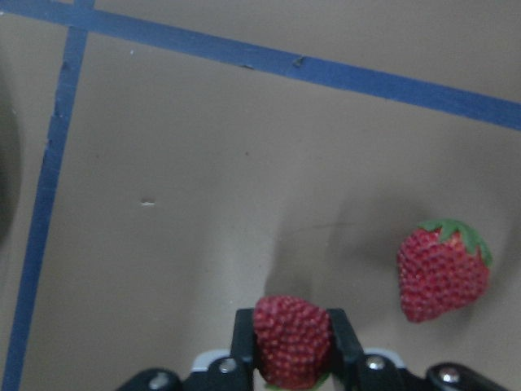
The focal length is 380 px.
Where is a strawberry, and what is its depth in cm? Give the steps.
Location: (444, 258)
Edges: (440, 220), (448, 310)
Size in the image = √((448 - 440)² + (310 - 220)²) = 90 px
Real size ≈ 3.1 cm
Depth = focal length × real size / size in the image = 380 × 3.1 / 90 = 13.1 cm
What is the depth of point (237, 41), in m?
0.158
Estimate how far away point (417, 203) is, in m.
0.154
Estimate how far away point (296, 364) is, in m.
0.131
